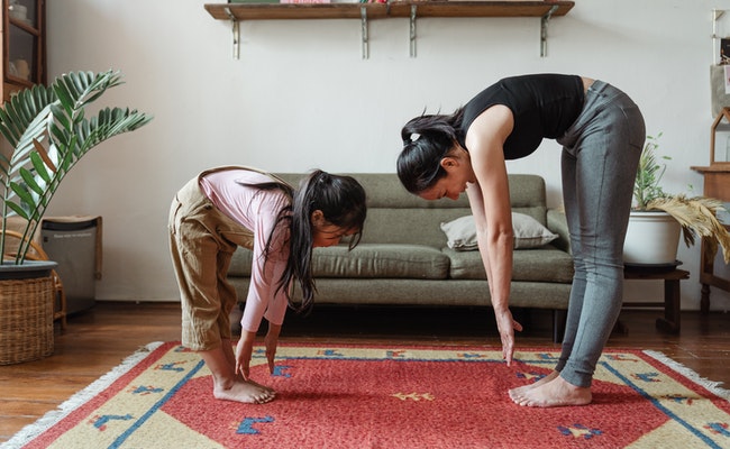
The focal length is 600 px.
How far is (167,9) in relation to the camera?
3.25 metres

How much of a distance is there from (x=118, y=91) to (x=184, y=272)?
6.72ft

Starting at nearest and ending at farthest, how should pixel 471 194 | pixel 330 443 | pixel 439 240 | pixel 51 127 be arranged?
pixel 330 443, pixel 471 194, pixel 51 127, pixel 439 240

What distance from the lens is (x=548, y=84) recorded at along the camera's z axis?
61.6 inches

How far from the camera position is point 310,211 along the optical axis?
4.91ft

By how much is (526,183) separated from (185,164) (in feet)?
5.99

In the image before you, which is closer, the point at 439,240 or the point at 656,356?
the point at 656,356

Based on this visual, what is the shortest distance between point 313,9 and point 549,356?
2036mm

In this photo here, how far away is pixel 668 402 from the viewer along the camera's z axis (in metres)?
1.72

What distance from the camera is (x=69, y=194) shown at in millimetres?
3326

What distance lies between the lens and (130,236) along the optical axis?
333 cm

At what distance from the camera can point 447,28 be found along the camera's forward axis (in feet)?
10.6

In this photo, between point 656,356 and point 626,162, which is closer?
point 626,162

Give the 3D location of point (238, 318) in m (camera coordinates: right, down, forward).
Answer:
(-0.61, 0.45, 2.88)

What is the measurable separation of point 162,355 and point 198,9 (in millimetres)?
1959

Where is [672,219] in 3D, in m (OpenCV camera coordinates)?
(1.34, -0.02, 2.63)

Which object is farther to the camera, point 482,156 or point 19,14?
point 19,14

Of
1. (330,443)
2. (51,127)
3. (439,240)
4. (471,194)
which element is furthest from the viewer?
(439,240)

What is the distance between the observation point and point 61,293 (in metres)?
2.68

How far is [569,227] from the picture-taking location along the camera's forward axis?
5.75 ft

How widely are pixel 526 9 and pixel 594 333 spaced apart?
2.03m

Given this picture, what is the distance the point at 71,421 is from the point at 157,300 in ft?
5.94

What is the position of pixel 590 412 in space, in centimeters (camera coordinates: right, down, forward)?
(61, 51, 162)
